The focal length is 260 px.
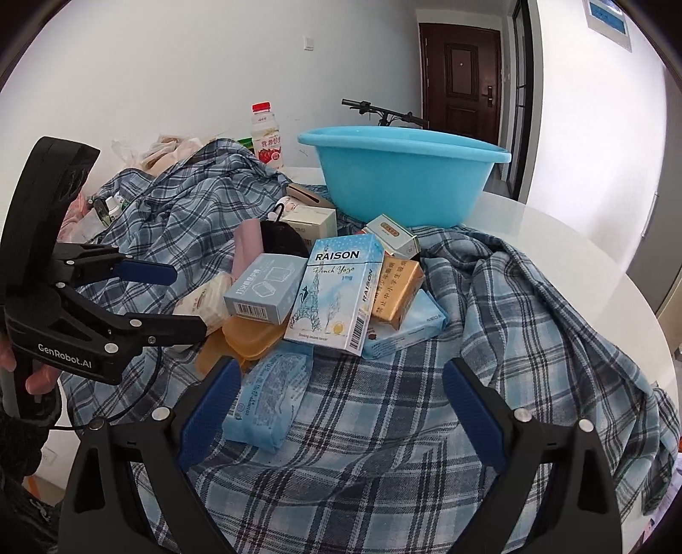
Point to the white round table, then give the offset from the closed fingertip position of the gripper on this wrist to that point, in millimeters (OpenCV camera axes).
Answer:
(554, 255), offset (318, -82, 161)

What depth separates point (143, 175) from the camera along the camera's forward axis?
1.532ft

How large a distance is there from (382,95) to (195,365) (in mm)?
2566

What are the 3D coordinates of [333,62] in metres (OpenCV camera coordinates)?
(-0.037, -1.420, 1.209)

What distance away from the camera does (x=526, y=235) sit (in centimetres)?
33.1

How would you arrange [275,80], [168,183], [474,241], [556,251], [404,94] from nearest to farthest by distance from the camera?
1. [474,241]
2. [556,251]
3. [168,183]
4. [275,80]
5. [404,94]

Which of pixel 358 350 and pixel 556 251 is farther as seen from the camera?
pixel 556 251

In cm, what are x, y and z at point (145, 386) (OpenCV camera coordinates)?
(-17.1, 8.9, 17.1)

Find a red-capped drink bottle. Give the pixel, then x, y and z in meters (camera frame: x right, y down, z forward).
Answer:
[267, 136], at (-0.158, -0.326, 0.487)

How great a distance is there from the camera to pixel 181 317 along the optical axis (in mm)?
134

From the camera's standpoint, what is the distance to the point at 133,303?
254 mm

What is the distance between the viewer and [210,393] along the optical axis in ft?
0.26

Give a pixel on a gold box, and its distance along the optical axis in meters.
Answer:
(394,289), 0.185 meters

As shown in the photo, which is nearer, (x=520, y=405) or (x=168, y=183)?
(x=520, y=405)

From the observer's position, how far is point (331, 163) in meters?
0.29

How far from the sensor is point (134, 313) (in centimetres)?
11.0

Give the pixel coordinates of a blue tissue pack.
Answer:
[269, 396]

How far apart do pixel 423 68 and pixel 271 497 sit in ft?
14.44

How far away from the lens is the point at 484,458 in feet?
0.20

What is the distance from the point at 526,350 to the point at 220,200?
43.3cm

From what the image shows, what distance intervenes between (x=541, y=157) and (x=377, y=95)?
1.52 meters

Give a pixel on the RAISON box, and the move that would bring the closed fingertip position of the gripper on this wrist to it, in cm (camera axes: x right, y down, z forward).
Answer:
[337,293], offset (-0.3, -3.1, 5.1)
